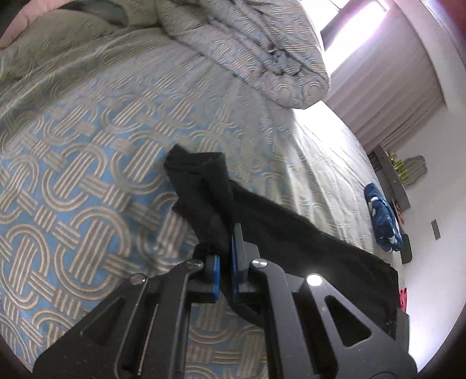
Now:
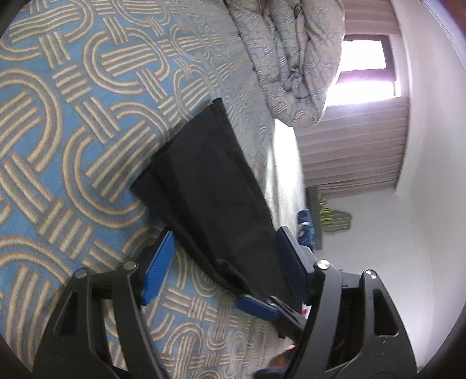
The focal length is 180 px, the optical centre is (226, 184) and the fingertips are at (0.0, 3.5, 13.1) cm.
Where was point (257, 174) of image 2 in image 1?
[276, 185]
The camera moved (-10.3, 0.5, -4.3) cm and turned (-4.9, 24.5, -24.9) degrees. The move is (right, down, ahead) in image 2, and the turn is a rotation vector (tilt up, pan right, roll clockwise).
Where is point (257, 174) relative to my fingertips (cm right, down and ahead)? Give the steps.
Same point in image 1: (276, 185)
Lens distortion: small
With the camera's turn undone = (276, 185) rotated by (4.9, -24.5, 24.9) degrees = (198, 174)
Shift in x = 198 - 257 = -59 px
Pixels from centre = 198 - 226 = -28 px
Depth = (focal length * move right - pixels from centre * move ahead) / shift = (180 * (-10.3) - (-28) * (-4.3)) / (-59) = (-1854 - 120.4) / (-59) = -1974.4 / (-59) = 33.5 cm
Right of the camera ~ 5.9 cm
Down from the camera ~ -2.0 cm
Offset = (right, down, depth) - fingertips = (5.9, -2.0, 33.5) - (0.0, 3.5, 13.1) = (5.9, -5.5, 20.4) cm
Between the fingers? no
